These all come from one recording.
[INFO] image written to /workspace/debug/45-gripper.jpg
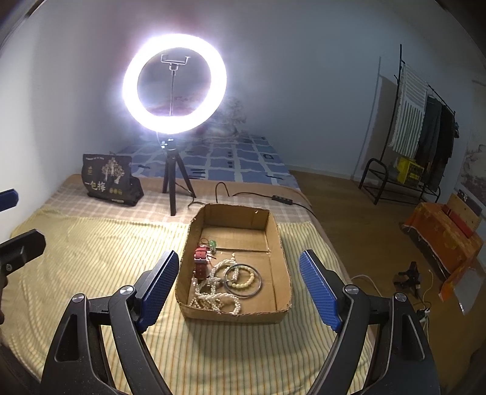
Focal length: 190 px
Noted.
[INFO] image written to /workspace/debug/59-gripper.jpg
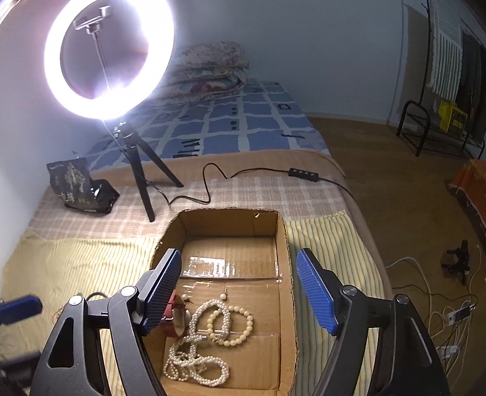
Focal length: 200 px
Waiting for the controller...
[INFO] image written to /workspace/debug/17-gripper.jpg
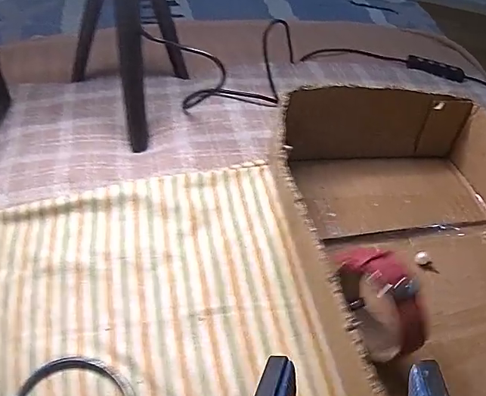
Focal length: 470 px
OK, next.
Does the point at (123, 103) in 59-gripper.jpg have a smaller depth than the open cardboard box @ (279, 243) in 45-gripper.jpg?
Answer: Yes.
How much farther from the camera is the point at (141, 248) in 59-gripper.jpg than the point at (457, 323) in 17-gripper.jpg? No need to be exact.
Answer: 6 centimetres.
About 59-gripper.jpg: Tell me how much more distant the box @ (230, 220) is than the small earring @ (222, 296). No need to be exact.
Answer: 6 centimetres.
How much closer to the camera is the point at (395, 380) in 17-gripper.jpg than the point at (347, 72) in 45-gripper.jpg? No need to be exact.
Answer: 107 centimetres.
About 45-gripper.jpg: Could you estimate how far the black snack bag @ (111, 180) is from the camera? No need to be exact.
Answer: 47 centimetres.
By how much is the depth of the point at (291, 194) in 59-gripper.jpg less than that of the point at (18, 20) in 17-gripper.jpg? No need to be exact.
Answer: 14 centimetres.
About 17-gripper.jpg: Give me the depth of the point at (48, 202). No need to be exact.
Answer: 30 centimetres.
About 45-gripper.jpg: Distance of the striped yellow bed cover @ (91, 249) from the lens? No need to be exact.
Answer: 33 centimetres.
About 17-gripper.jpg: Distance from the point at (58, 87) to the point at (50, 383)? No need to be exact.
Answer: 29 centimetres.
